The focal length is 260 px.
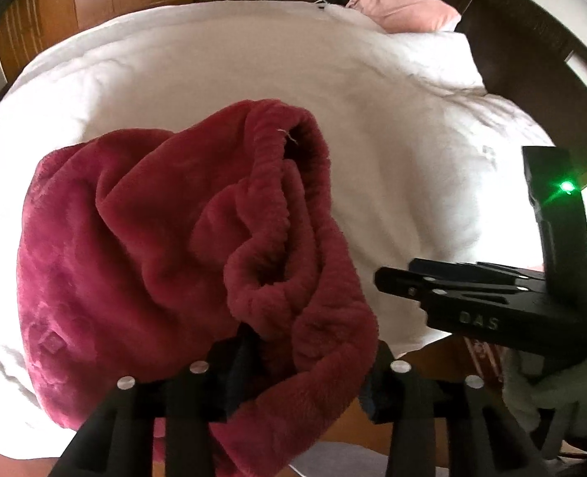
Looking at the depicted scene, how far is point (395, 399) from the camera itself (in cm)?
6.0

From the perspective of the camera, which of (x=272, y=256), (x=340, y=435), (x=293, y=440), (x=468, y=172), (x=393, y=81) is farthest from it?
(x=340, y=435)

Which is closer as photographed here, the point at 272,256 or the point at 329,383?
the point at 329,383

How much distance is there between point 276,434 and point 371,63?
0.651 meters

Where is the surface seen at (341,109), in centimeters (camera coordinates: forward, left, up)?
(37.6, -7.7, 21.3)

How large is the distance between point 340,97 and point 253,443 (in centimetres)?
46.2

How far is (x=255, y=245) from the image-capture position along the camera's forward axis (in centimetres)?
10.1

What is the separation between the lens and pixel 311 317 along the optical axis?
85mm

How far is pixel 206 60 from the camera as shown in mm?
370

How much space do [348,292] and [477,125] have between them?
0.493m

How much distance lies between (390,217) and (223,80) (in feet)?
1.137

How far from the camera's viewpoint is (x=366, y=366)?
74 millimetres

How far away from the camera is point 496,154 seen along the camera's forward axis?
352 millimetres

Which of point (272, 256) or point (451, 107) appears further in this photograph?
point (451, 107)

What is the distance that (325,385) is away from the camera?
0.072 m

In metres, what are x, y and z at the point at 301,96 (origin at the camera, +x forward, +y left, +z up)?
(0.375, -0.012, 0.236)

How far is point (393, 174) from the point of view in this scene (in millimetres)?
338

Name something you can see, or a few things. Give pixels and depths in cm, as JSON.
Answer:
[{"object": "white bed", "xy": [386, 125], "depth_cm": 36.4}, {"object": "ribbed waistband", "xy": [274, 178], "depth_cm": 10.7}]
